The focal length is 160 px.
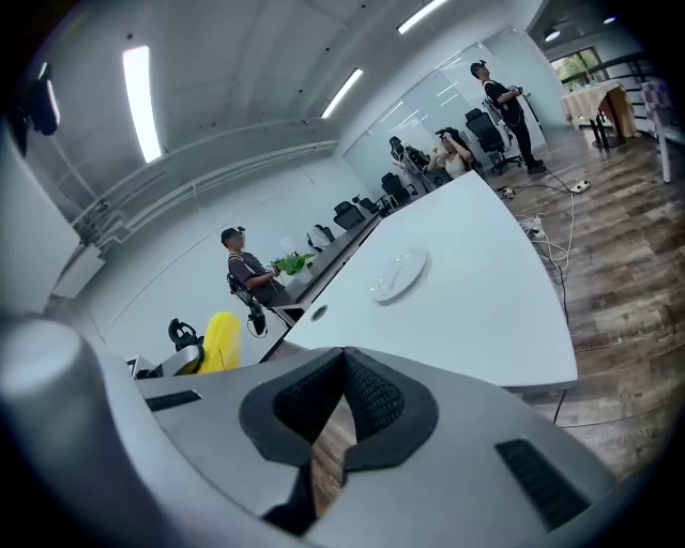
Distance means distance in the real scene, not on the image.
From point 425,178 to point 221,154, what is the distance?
381.8 centimetres

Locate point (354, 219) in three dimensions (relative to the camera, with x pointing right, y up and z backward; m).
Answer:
(0.194, 0.818, -2.753)

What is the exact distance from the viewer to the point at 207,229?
226.7 cm

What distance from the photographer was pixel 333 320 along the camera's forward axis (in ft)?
1.260

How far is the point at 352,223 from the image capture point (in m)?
2.730

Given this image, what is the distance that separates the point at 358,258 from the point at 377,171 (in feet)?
14.381

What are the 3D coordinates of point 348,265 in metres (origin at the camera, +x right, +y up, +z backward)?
(0.021, 0.004, -0.707)

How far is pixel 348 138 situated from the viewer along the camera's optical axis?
3835 mm

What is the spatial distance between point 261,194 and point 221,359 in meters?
3.602

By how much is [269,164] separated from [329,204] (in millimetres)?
1678

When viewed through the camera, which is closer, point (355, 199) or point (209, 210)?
point (209, 210)

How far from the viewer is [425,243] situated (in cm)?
39.0

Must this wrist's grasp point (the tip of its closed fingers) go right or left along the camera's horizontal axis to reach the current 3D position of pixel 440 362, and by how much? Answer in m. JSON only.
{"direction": "right", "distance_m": 0.110}

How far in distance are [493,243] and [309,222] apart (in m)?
3.553

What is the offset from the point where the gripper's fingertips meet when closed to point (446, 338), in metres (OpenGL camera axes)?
(0.126, -0.030, -0.053)

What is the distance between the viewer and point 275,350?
2426mm

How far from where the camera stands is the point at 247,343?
7.343 feet

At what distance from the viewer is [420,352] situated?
17.0 cm

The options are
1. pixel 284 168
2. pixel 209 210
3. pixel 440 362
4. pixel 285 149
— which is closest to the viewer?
pixel 440 362

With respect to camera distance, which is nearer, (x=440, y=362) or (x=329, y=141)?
(x=440, y=362)

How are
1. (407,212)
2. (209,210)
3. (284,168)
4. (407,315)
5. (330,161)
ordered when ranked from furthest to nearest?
(330,161) > (284,168) > (209,210) > (407,212) > (407,315)

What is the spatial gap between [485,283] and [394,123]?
4.565 metres

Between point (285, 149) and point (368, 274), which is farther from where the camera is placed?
point (285, 149)

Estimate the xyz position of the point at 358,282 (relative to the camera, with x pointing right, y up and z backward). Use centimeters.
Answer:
(4.3, -4.5, -48.1)

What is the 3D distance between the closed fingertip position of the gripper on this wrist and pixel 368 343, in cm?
16.0

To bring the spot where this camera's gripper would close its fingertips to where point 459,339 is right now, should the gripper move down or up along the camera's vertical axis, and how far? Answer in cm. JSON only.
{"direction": "down", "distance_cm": 2.8}

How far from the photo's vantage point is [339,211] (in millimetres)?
2696
